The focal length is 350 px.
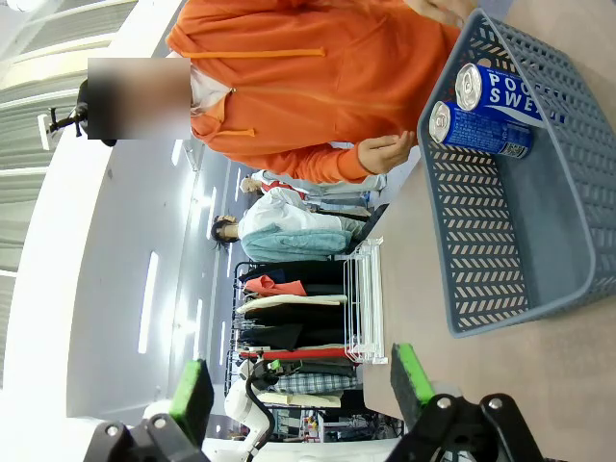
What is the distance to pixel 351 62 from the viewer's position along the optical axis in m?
0.609

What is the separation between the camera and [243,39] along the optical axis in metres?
0.592

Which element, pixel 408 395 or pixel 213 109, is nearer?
pixel 408 395

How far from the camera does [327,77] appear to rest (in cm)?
63.2

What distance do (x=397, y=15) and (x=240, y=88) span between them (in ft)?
1.148

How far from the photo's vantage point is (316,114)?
26.86 inches

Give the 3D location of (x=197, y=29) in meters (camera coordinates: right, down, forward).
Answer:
(-0.207, -0.419, 0.584)

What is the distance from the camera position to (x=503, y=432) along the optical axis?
0.273 ft

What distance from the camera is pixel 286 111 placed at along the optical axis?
26.91 inches

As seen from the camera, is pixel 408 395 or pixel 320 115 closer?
pixel 408 395

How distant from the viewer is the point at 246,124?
70.6 centimetres

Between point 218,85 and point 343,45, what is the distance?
0.860ft

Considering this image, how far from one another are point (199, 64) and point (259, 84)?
13.0cm

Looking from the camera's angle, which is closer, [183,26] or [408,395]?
[408,395]

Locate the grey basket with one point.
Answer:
(500, 242)

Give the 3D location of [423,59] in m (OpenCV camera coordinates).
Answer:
(0.239, -0.363, 0.606)

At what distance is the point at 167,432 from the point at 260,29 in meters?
0.680

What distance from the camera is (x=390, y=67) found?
24.12 inches
